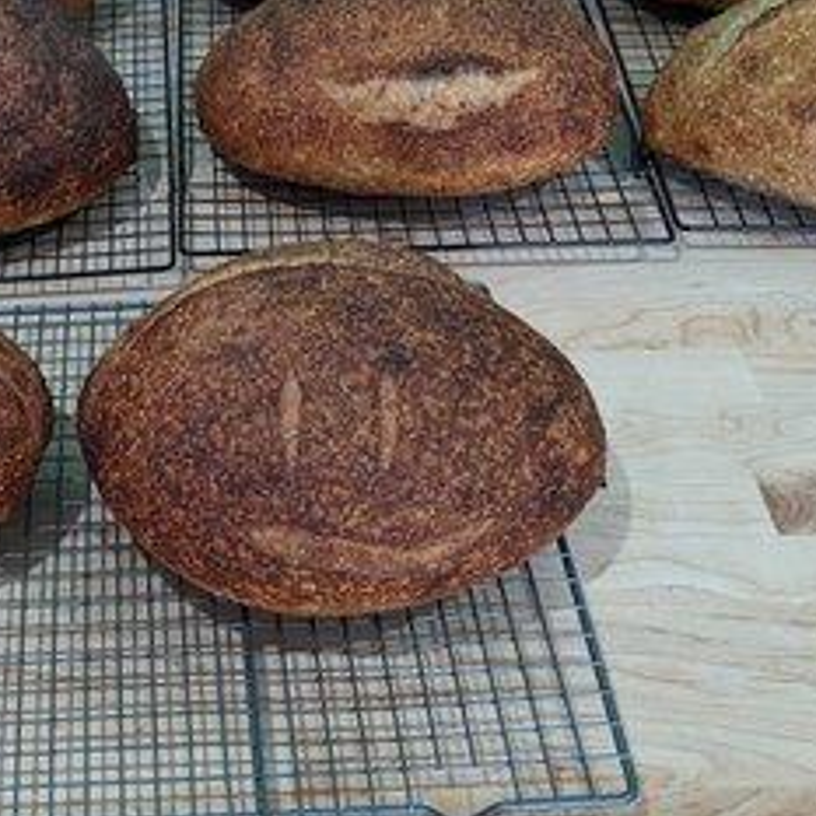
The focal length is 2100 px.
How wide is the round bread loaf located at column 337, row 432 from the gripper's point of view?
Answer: 20.7 cm.
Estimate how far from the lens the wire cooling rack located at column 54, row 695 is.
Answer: 84.8 cm.
